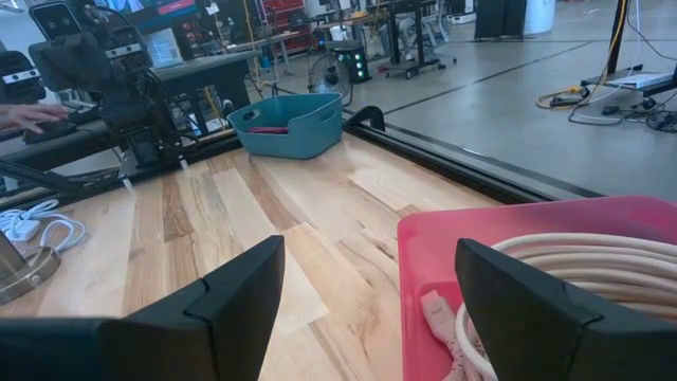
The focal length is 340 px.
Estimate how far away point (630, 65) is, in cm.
317.4
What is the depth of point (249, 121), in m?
0.69
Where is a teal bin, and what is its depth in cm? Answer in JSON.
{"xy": [315, 132], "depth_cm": 58.1}
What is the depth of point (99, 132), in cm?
86.4
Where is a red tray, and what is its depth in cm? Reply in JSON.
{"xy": [633, 216], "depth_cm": 24.2}
